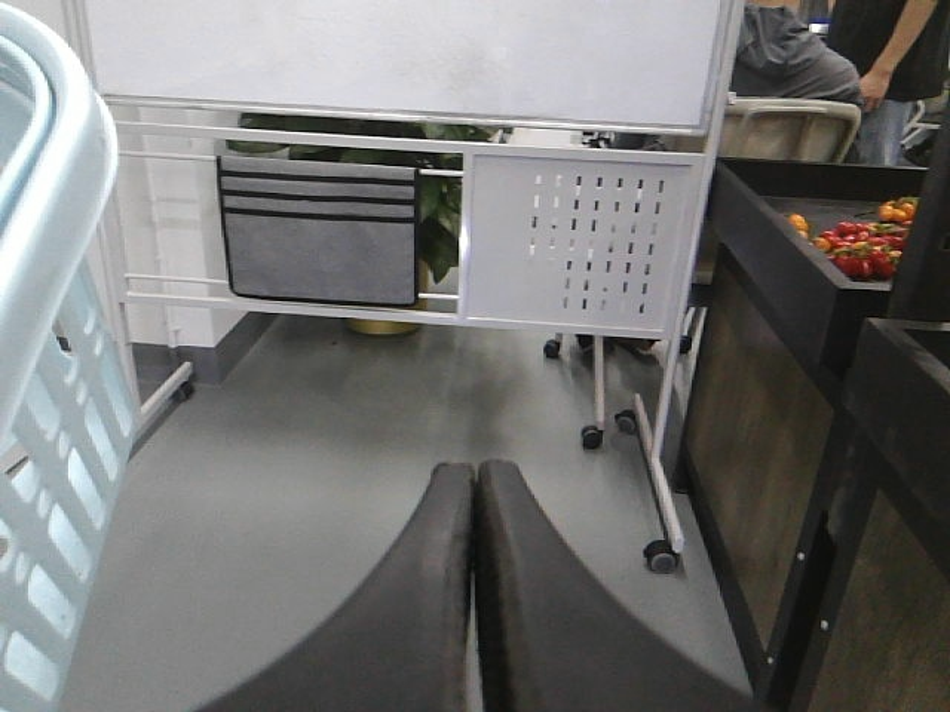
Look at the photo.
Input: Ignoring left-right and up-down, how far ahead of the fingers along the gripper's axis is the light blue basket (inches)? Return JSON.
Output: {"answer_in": 4.3}
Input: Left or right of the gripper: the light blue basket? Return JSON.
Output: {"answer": "left"}
